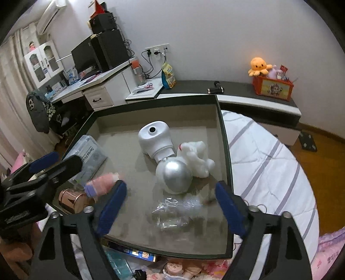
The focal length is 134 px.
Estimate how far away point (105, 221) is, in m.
0.063
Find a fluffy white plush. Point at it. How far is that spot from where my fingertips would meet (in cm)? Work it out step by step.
Where the fingertips would meet: at (171, 184), depth ≈ 12.9 cm
Fluffy white plush: at (198, 157), depth ≈ 14.7 cm
Ahead = object depth − fingertip depth = 14.7 − 12.9 = 1.8 cm
Right of the fingertips ≈ 3.1 cm
Down from the fingertips ≈ -2.5 cm
Straight-line distance = √(ahead² + right² + down²) = √(1.8² + 3.1² + (-2.5)²) = 4.4 cm
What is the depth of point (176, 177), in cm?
14.8
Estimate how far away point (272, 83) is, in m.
0.677
